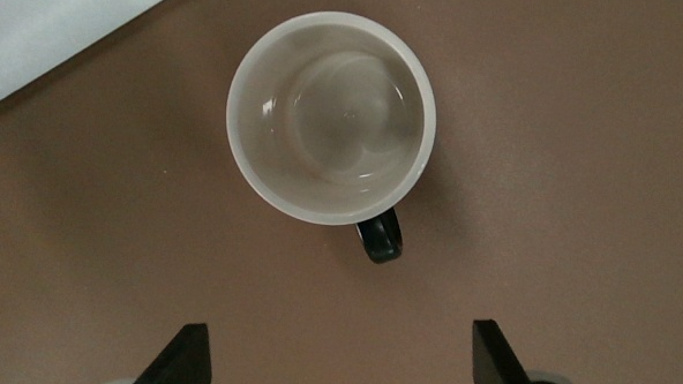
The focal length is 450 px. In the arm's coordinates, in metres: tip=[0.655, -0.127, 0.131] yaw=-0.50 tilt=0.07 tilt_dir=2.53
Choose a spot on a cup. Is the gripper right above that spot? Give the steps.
Cup: at (331, 108)
Going straight down, the gripper lands at: (368, 234)
Offset right in the picture ≈ -0.022 m
Offset up in the picture ≈ 0.082 m
Picture right, in the arm's axes = (cos(yaw), sin(yaw)) = (cos(-0.50), sin(-0.50)) = (0.878, -0.479)
Picture up, in the arm's axes = (-sin(yaw), cos(yaw)) = (0.479, 0.878)
Move = offset right × picture right + offset up × picture up = -0.022 × (0.878, -0.479) + 0.082 × (0.479, 0.878) = (0.020, 0.083) m
Target = tip + move = (0.655, -0.127) + (0.020, 0.083) = (0.675, -0.044) m
Length of the move = √(0.020² + 0.083²) = 0.085 m
Lined up (within 0.02 m)? 0.085 ≥ 0.02, so no
